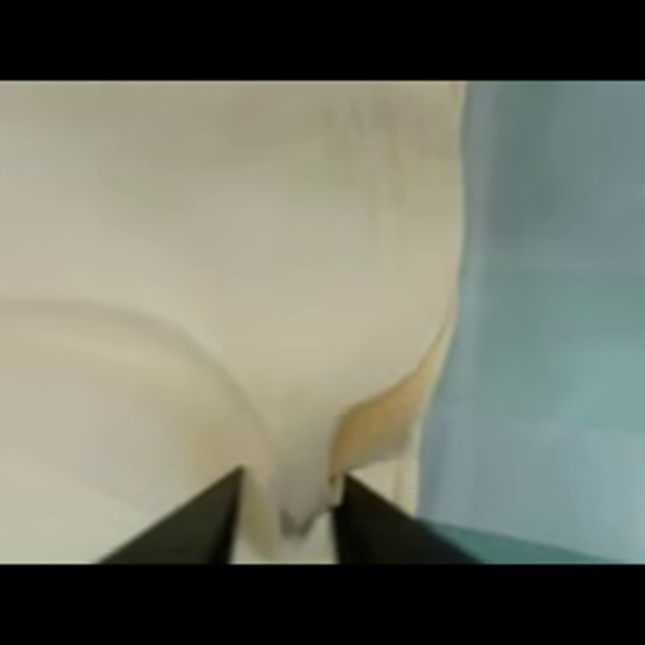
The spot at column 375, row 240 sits 178 millimeters from the camera.
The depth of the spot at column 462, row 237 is 168 millimeters.
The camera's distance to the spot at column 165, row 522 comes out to 151 millimeters.
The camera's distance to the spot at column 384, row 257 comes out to 179 millimeters.
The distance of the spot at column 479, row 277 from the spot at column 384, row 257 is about 26 millimeters.
